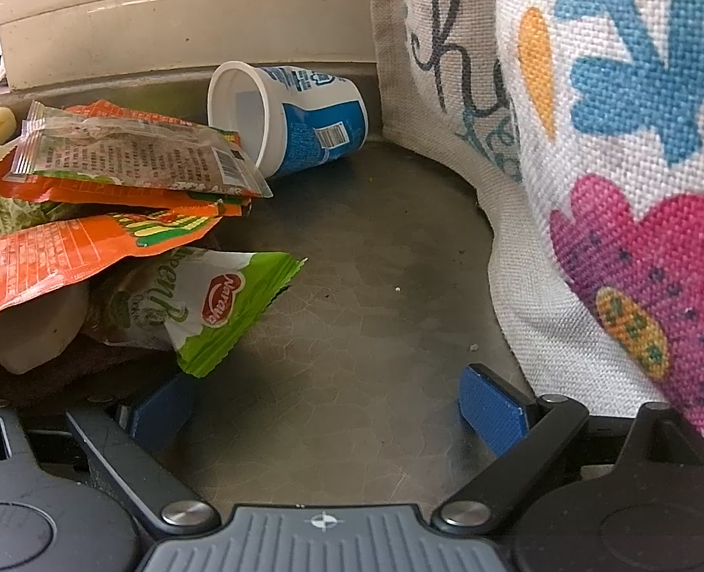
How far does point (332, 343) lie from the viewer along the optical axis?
0.160 meters

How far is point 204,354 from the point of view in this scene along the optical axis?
0.427 ft

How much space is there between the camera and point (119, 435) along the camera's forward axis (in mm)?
76

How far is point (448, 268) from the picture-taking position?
0.196m

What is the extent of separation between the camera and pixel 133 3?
249mm

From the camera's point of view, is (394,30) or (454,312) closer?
(454,312)

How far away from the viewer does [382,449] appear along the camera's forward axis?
0.419ft

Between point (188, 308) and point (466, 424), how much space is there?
0.089 meters

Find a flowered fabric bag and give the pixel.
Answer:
(645, 142)

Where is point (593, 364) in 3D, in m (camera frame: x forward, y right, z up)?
(0.114, 0.064, -0.022)

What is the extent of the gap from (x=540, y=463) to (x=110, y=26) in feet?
1.114

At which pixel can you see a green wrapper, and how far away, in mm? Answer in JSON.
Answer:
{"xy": [221, 309], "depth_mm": 134}

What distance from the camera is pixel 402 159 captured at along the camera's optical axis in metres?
0.277

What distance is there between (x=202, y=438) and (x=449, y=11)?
0.146 m

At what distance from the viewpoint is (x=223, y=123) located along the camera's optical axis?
9.65 inches

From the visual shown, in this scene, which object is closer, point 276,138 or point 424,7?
point 424,7

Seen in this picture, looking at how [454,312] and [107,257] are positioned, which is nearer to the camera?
[107,257]

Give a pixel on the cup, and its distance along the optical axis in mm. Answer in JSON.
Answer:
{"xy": [292, 116], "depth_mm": 229}

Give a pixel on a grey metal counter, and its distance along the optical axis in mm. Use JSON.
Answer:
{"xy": [388, 264], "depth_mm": 196}

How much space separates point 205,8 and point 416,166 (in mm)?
171

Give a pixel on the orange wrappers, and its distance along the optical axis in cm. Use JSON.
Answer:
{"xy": [35, 264], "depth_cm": 9.8}

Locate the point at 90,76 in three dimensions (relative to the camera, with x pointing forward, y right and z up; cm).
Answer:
(27.8, -18.7, 14.9)
